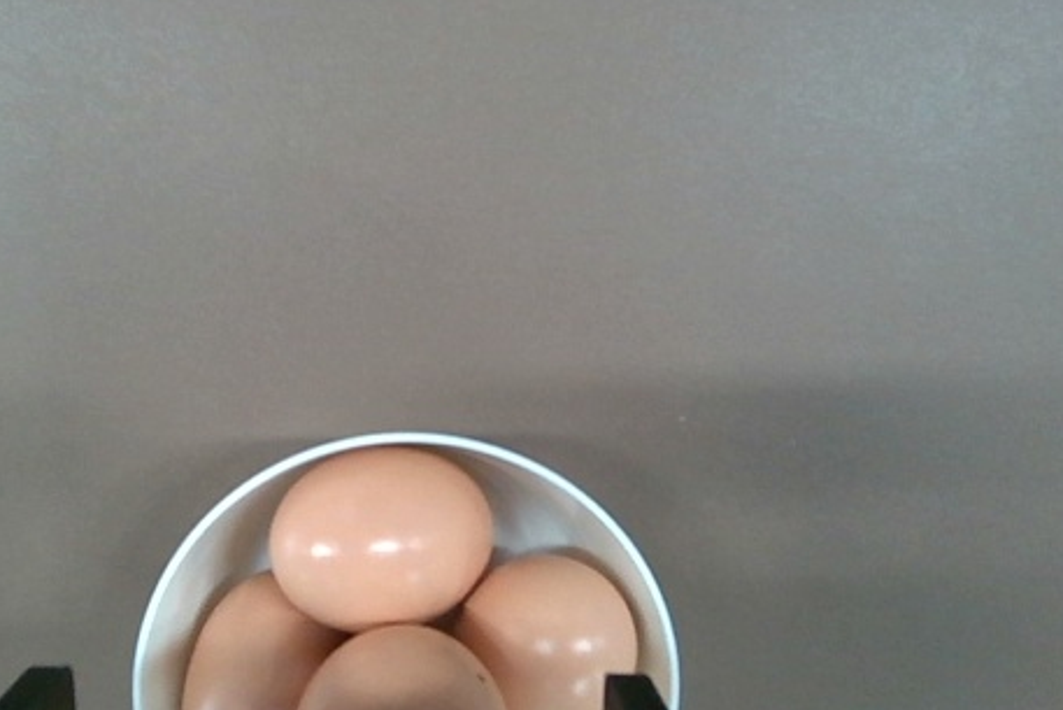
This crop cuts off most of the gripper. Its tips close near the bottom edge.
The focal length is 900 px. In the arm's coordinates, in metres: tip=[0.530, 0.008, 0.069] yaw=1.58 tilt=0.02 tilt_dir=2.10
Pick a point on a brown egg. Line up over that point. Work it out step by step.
Brown egg: pixel (382, 534)
Where the gripper would land: (349, 657)
Error right in the image ≈ 0.007 m
Error up in the image ≈ 0.021 m
Image right, in the arm's axes = (cos(yaw), sin(yaw)) = (cos(1.58), sin(1.58)) = (-0.009, 1.000)
Image up, in the arm's axes = (-sin(yaw), cos(yaw)) = (-1.000, -0.009)
Move = error right × image right + error up × image up = 0.007 × (-0.009, 1.000) + 0.021 × (-1.000, -0.009) = (-0.021, 0.007) m
Target = tip + move = (0.530, 0.008) + (-0.021, 0.007) = (0.509, 0.015) m
Distance to move = √((-0.021)² + 0.007²) = 0.022 m
Lined up to begin with (within 0.02 m)? 0.022 ≥ 0.02, so no
